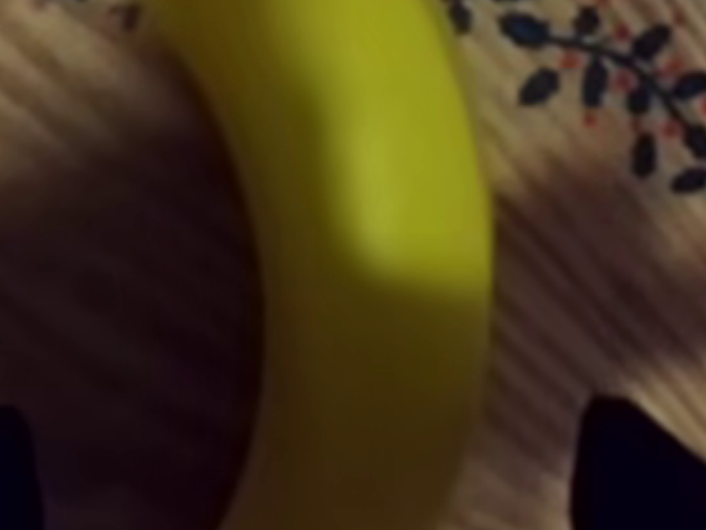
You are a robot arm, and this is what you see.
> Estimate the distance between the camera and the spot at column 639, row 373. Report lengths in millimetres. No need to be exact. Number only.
168
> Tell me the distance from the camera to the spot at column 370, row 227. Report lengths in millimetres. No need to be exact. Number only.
117
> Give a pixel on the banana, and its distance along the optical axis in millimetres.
column 327, row 199, 117 mm
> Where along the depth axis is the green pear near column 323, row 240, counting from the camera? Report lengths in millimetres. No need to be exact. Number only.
no green pear in view
